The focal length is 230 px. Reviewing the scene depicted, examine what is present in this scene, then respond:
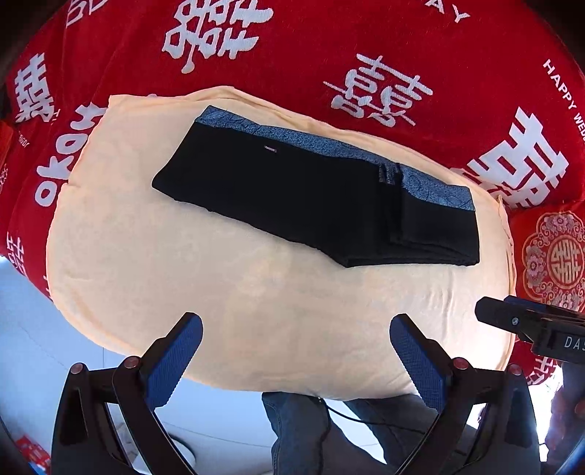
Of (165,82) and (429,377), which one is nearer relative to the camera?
(429,377)

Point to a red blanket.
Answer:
(329,48)

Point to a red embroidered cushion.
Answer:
(552, 252)

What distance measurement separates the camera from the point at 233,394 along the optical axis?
27.78 inches

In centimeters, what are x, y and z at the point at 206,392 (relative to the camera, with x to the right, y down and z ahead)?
(-33.4, 56.0, 68.7)

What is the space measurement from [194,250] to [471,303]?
20.80 inches

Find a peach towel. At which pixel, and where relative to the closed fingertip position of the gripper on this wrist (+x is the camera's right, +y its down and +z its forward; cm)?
[183,278], offset (-15.6, 0.9, 15.9)

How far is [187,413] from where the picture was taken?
65.0 centimetres

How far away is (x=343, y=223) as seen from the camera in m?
0.326

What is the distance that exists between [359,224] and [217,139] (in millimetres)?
260

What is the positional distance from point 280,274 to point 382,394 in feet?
0.944

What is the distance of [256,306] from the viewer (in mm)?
306

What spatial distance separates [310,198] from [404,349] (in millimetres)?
272

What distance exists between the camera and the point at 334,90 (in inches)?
12.92

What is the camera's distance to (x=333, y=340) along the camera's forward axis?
310 mm

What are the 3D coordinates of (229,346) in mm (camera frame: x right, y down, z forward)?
(-92, 142, 290)

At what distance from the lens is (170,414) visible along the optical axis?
2.077ft

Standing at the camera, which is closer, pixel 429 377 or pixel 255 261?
pixel 429 377

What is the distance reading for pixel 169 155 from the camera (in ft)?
1.048
